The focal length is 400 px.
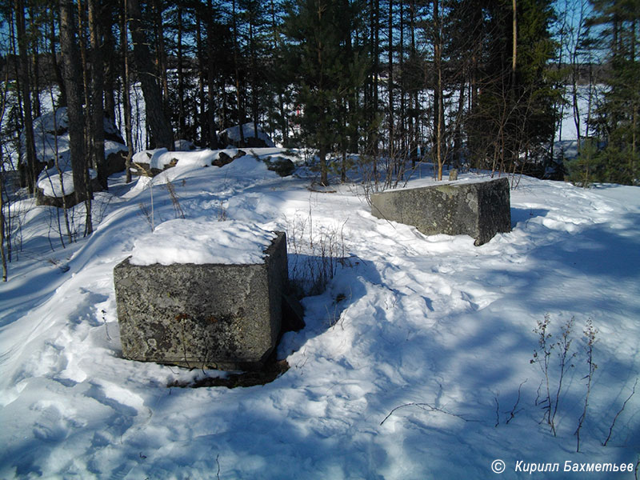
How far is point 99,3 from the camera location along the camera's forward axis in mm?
12086

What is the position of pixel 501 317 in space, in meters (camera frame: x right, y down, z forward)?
(1.32, 0.56, 2.94)

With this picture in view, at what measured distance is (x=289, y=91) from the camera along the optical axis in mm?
8641

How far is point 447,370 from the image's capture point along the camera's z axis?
2471 mm

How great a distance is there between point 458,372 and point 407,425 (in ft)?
2.19

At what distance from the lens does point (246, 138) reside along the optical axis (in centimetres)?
2002

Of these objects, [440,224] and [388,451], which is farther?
[440,224]

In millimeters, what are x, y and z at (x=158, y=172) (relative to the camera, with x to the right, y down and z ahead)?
(-4437, -1861, 11125)

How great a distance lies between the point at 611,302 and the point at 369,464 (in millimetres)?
2408

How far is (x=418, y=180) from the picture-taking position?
948 centimetres

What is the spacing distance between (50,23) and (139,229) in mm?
8119

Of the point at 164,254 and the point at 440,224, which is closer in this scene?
the point at 164,254

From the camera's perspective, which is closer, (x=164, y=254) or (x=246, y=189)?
(x=164, y=254)

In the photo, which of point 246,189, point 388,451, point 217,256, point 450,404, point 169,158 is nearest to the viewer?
point 388,451

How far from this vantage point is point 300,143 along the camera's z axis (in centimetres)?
871

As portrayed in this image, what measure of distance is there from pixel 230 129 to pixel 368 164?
13.6 m

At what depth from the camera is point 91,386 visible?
7.55 feet

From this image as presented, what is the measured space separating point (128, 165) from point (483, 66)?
1363 centimetres

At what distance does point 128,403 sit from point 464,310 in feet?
7.99

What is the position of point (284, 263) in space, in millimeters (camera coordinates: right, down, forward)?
(-306, 203, 3475)

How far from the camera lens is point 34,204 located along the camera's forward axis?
10328mm

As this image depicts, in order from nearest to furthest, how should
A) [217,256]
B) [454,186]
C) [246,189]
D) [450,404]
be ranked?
[450,404]
[217,256]
[454,186]
[246,189]

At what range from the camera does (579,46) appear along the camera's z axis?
2114 centimetres
